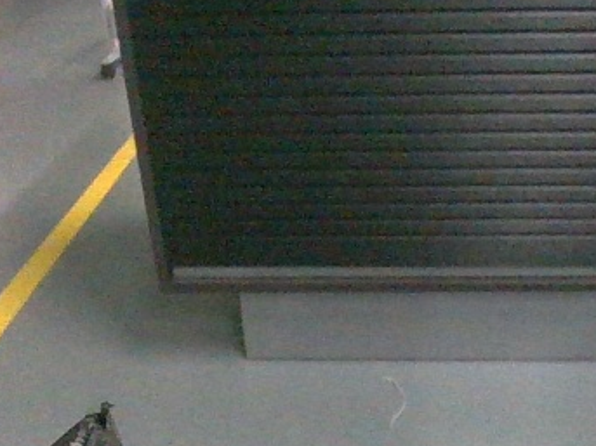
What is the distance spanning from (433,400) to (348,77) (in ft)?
1.42

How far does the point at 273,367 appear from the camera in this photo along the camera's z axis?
1.00 meters

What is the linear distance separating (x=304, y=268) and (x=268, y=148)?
6.93 inches

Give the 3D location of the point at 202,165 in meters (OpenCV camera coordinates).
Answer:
(-0.110, -0.066, 0.834)

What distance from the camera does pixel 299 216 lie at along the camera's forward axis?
884mm

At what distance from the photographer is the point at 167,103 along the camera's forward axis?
2.655 feet

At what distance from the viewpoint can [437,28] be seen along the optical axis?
75.3 cm

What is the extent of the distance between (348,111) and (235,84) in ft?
0.43

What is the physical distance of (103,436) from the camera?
0.309ft

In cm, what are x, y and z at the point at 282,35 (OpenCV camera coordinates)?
(-1.6, -20.3, 78.7)

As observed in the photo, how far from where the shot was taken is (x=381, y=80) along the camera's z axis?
0.78 meters

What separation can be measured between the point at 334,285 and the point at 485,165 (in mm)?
235

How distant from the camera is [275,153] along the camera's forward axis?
2.766ft

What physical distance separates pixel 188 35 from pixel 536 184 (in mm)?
425

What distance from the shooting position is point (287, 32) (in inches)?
30.93

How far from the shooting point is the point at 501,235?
0.87 meters

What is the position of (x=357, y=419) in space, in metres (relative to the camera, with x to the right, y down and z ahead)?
(0.075, 0.251, 0.875)

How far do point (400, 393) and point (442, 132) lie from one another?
0.35 meters
